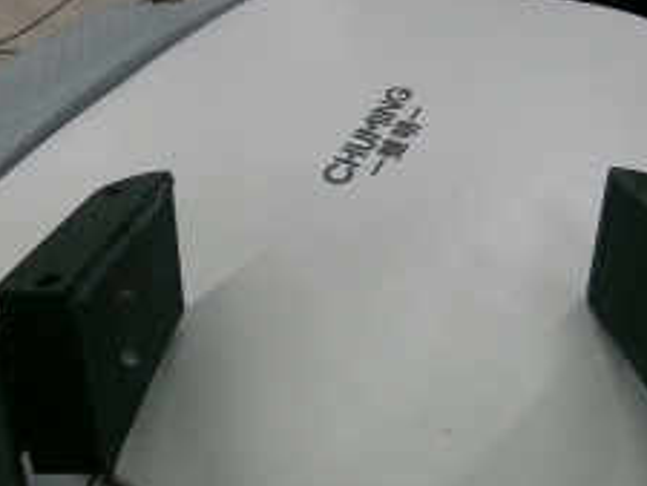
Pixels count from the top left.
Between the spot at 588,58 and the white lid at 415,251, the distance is 0.093m.
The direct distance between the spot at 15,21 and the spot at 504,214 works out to 2.244m.
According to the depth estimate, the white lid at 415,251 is 0.103m from the camera.
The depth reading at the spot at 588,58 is 0.160m.
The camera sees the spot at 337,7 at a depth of 0.183m.
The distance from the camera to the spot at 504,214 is 0.111m.
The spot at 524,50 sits 0.164m from the camera.
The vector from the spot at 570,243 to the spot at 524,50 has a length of 0.080m.
